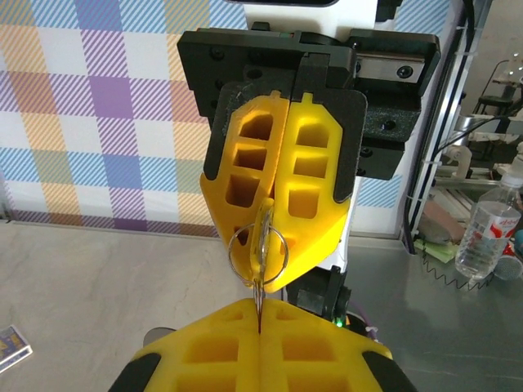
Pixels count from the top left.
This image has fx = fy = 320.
distance gripper fingertips→the key at <265, 238> (cm)? A rough figure will do. -> About 2 cm.
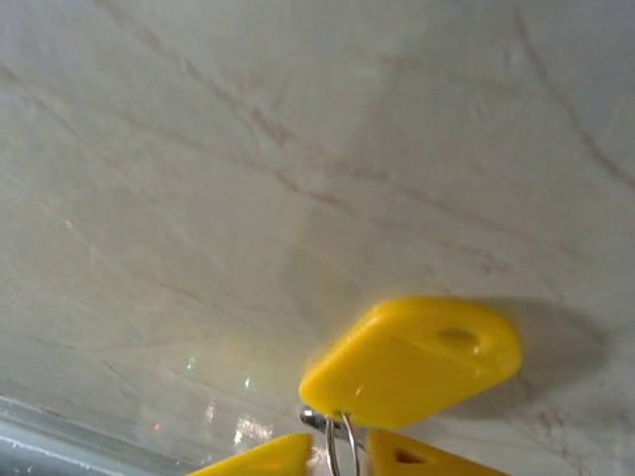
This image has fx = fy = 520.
distance gripper fingertips→the yellow key at <416, 360> (cm)? A rough figure will do. -> About 3 cm.
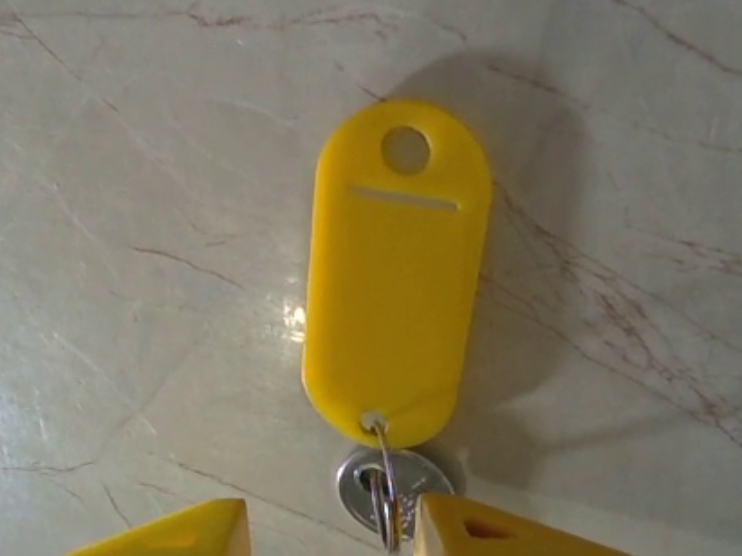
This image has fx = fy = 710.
distance gripper fingertips→the key at <396, 268> (cm)? A rough figure will do. -> About 4 cm.
